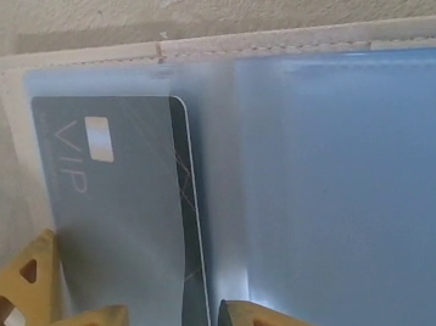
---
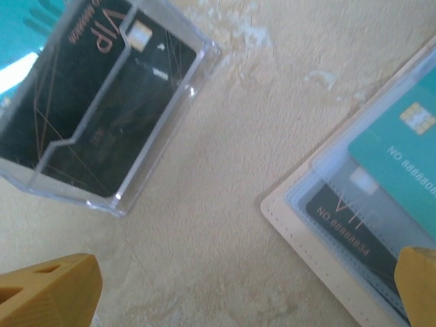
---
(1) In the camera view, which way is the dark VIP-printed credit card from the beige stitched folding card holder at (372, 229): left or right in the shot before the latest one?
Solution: Left
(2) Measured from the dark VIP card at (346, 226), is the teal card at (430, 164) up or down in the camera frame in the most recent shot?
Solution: Up
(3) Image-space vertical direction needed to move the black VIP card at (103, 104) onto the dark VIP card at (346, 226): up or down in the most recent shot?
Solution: Down
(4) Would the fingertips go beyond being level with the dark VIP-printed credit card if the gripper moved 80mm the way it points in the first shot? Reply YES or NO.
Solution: YES
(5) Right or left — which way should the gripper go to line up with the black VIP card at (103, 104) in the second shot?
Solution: Left
